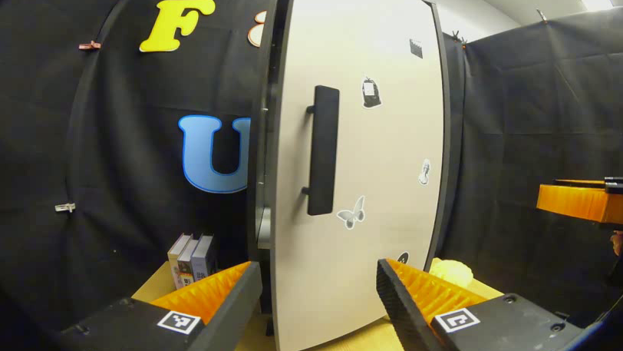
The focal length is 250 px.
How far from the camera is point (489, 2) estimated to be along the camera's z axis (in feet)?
3.739

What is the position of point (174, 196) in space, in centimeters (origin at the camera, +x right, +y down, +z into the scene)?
(-49.4, 9.8, 79.1)

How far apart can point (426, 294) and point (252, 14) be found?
3.692 feet

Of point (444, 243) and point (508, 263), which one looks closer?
point (508, 263)

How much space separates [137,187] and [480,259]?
5.217ft

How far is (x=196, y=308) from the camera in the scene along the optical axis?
92 mm

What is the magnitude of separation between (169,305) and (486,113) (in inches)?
56.77

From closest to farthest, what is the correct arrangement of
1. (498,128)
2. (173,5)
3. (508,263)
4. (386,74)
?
(386,74) → (173,5) → (508,263) → (498,128)

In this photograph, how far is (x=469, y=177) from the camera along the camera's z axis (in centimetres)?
112.9

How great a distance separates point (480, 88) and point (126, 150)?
67.87 inches

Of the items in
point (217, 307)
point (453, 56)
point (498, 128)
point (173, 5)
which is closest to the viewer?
point (217, 307)

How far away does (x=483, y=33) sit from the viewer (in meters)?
1.163

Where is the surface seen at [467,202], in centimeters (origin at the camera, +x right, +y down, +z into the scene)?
(83.1, 18.8, 112.3)

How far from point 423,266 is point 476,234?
2.724 feet

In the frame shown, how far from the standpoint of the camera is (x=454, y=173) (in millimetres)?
1164

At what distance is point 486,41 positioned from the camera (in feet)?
3.109

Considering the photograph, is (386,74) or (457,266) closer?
(386,74)

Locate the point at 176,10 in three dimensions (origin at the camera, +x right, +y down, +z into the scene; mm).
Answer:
(-581, -755, 682)

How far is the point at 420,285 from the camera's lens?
0.370ft

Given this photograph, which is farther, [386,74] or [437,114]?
[437,114]

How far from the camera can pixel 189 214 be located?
0.812 meters

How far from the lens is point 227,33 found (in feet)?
2.542

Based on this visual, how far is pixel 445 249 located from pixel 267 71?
1363mm
